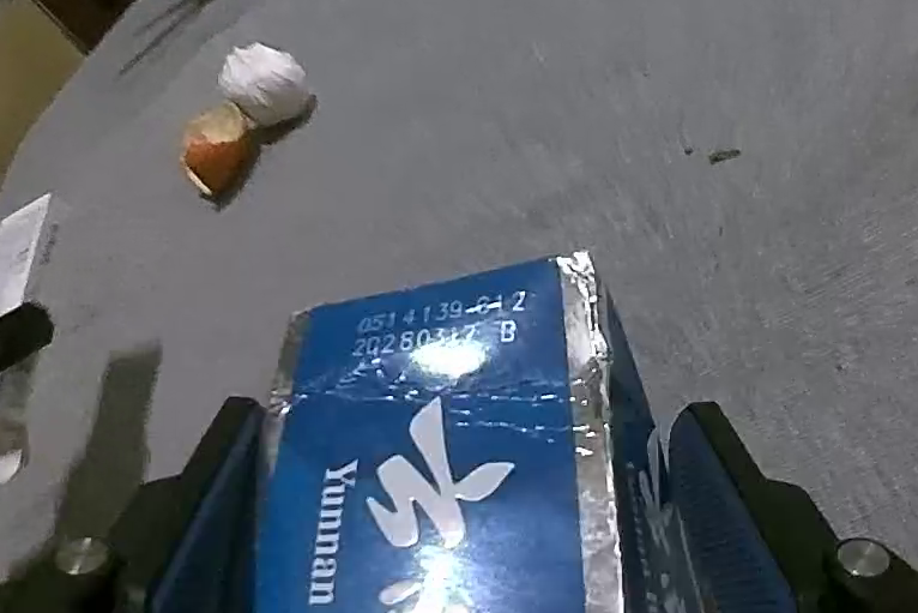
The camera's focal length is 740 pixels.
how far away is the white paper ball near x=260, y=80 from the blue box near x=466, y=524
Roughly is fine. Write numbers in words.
Thirty-three centimetres
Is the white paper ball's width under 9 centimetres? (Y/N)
Y
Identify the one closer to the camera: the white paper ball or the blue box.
The blue box
